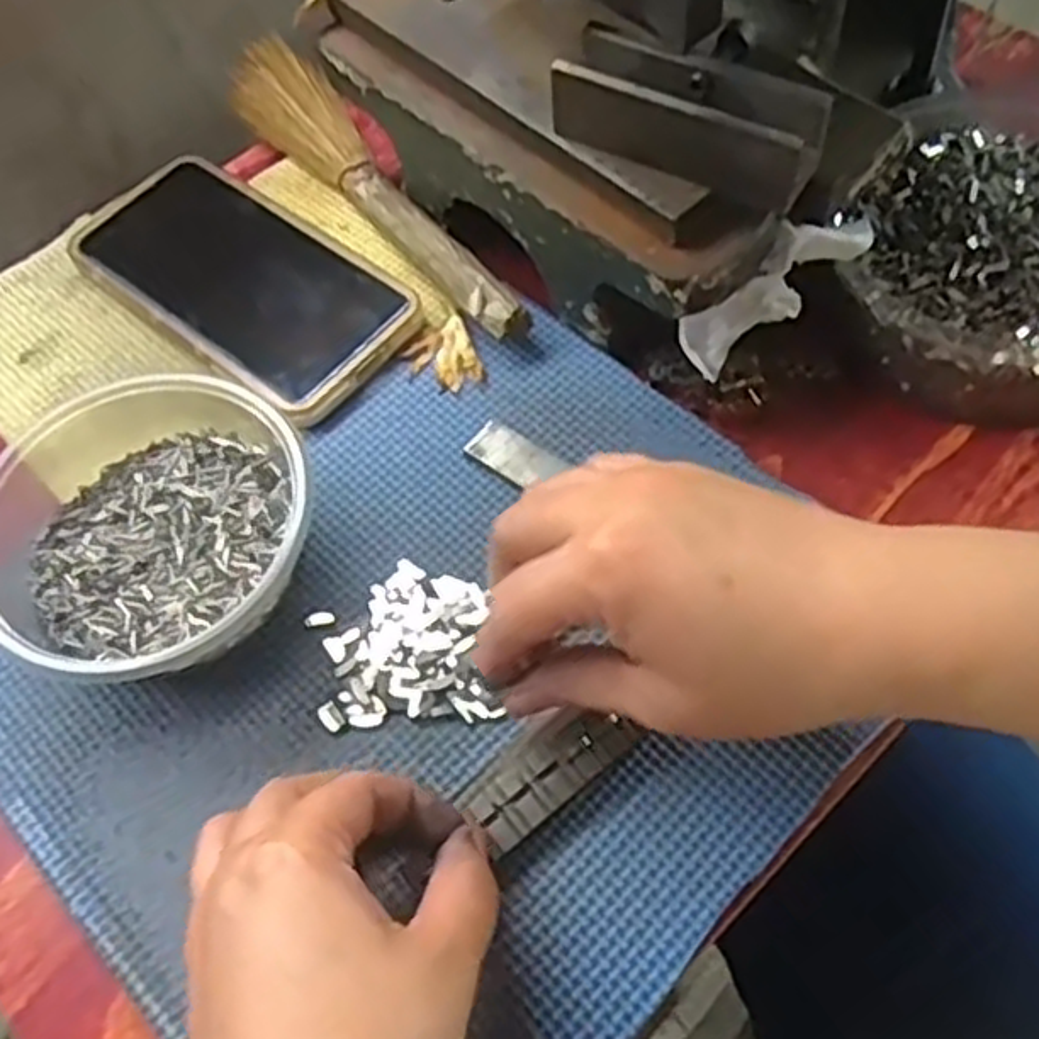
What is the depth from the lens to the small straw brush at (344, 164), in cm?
46.3
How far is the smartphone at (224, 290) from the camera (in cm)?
44.6
